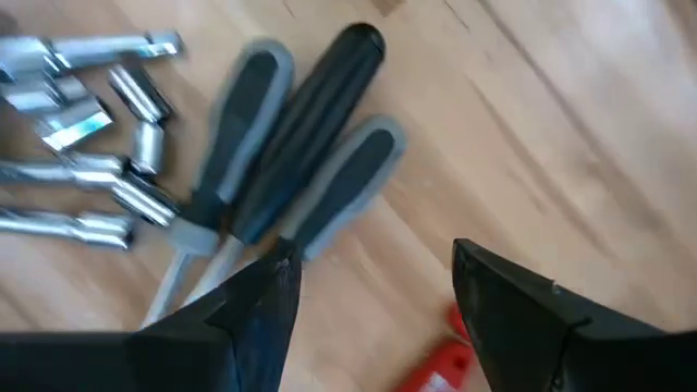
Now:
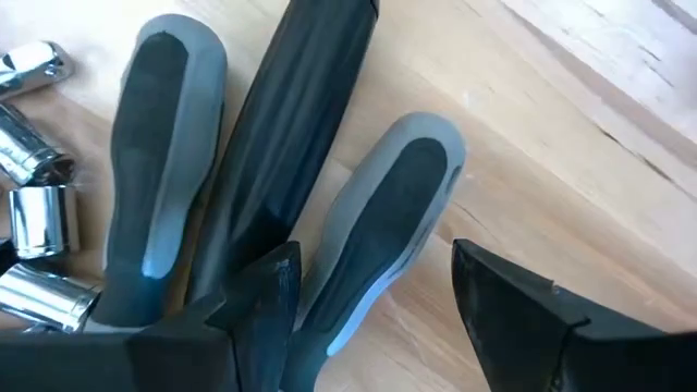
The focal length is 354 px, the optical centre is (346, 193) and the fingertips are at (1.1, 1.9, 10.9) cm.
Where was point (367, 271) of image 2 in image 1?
[336, 204]
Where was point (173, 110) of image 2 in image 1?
[261, 99]
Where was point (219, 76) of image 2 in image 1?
[288, 82]
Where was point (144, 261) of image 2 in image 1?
[220, 188]
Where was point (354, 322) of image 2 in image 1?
[324, 242]
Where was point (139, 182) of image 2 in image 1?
[230, 137]
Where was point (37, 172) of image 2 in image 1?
[158, 120]
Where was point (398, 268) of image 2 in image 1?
[355, 208]
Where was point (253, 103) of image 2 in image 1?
[296, 98]
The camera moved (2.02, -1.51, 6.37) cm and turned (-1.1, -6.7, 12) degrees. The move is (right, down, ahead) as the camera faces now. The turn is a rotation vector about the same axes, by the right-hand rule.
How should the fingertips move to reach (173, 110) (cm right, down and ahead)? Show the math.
In image 1: (261, 99)
Lens distortion: small
Corrected for the turn = (261, 99) rotated by (1.1, 6.7, -12) degrees = (285, 109)
Parallax in x = 285 − 173 = 112 px
Pixels from centre = 285 − 346 = -61 px
Depth = (focal length × move right − pixels from centre × move ahead) ÷ parallax = (354 × 2.02 − (-61) × 6.37) ÷ 112 = (715.08 − (-388.57)) ÷ 112 = 1103.65 ÷ 112 = 9.9 cm
Right of the camera = (x − centre x) × depth ÷ focal length = (173 − 346) × 9.9 ÷ 354 = -4.8 cm
Down from the camera = (y − centre y) × depth ÷ focal length = (110 − 193) × 9.9 ÷ 354 = -2.3 cm
Offset = (right, down, depth) − fingertips = (-4.8, -2.3, 9.9) − (1.1, 1.9, 10.9) = (-5.9, -4.2, -1.0) cm
Is that point where the fingertips would close? no
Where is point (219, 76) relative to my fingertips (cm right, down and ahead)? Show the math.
In image 1: (288, 82)
Lens distortion: small
Corrected for the turn = (288, 82) rotated by (1.1, 6.7, -12) degrees = (307, 86)
Parallax in x = 307 − 219 = 88 px
Pixels from centre = 307 − 346 = -39 px
Depth = (focal length × move right − pixels from centre × move ahead) ÷ parallax = (354 × 2.02 − (-39) × 6.37) ÷ 88 = (715.08 − (-248.43)) ÷ 88 = 963.51 ÷ 88 = 10.9 cm
Right of the camera = (x − centre x) × depth ÷ focal length = (219 − 346) × 10.9 ÷ 354 = -3.9 cm
Down from the camera = (y − centre y) × depth ÷ focal length = (76 − 193) × 10.9 ÷ 354 = -3.6 cm
Offset = (right, down, depth) − fingertips = (-3.9, -3.6, 10.9) − (1.1, 1.9, 10.9) = (-5.0, -5.5, 0.0) cm
Is that point where the fingertips would close? no
